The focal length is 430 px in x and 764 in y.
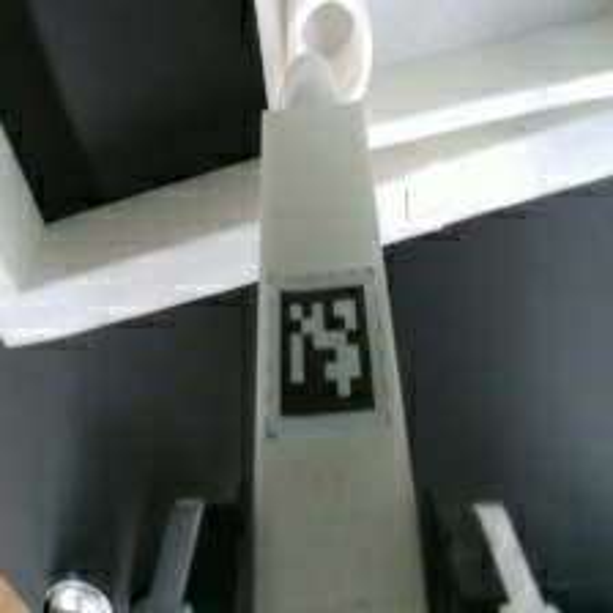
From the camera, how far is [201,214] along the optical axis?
0.211 m

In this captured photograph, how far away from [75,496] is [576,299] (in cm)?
36.1

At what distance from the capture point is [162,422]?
0.302 meters

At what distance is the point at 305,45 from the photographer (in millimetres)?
181

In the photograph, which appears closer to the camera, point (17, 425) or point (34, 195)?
point (34, 195)

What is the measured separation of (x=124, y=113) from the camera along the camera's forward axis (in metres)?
0.210

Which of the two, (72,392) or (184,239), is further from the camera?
(72,392)

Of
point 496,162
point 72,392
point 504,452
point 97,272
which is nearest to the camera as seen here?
point 496,162

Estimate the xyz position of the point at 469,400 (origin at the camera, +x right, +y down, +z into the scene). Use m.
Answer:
(0.109, 0.038, 0.298)

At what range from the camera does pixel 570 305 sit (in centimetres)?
26.4

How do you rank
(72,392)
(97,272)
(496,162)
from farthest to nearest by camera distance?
1. (72,392)
2. (97,272)
3. (496,162)

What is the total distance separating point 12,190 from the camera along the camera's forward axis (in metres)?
0.213

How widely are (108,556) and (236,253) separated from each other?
0.847 feet

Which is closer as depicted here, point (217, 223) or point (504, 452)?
point (217, 223)

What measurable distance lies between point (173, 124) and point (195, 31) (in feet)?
0.100

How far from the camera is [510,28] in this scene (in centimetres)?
19.4

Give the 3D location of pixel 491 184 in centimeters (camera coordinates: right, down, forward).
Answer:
(8.0, -2.9, 19.2)

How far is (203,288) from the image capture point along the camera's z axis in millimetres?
213

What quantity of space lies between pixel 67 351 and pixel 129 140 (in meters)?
0.105

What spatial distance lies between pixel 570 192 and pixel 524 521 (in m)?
0.191

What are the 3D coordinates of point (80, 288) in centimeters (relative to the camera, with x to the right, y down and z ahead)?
(-11.2, -0.4, 21.2)

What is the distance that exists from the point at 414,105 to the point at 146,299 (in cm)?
13.8

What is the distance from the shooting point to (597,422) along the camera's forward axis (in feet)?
1.016
